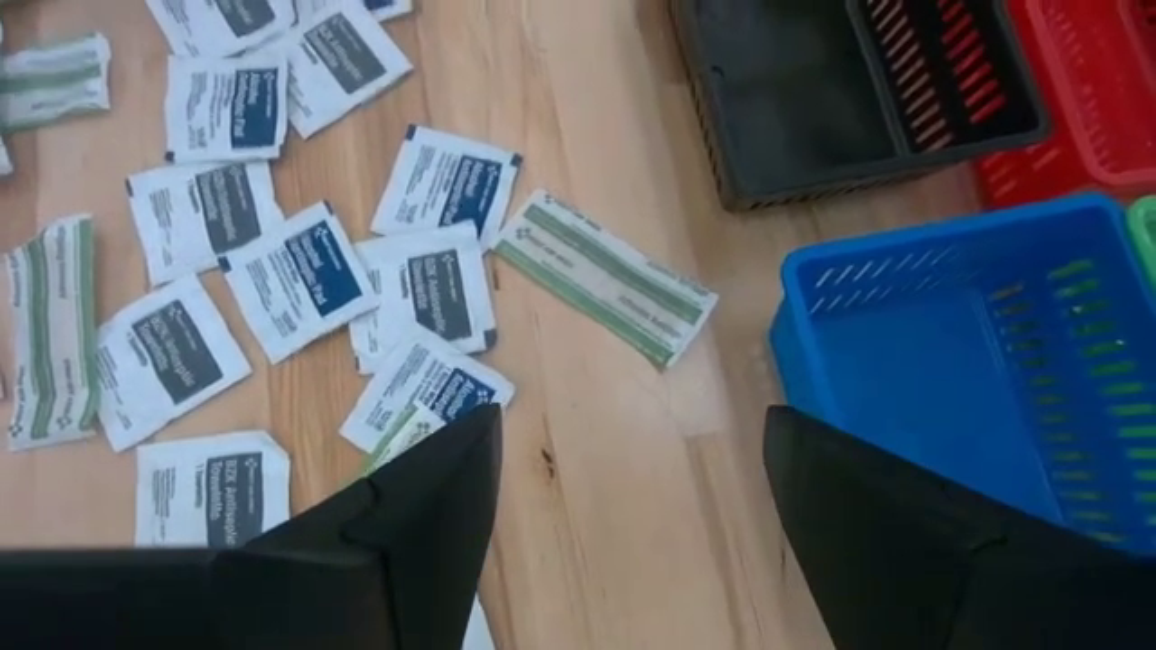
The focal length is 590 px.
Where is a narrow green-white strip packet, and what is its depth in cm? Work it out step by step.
Pixel: (49, 262)
Endpoints: (50, 227), (54, 443)
Size in the image = √((54 - 50)² + (443 - 227)²) = 216 px
Real size ≈ 8.7 cm
Depth = focal length × real size / size in the image = 590 × 8.7 / 216 = 23.8 cm
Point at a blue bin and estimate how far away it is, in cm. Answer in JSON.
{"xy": [965, 325], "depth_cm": 23.4}
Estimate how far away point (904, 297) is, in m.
0.228
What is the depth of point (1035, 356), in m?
0.219
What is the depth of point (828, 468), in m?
0.084
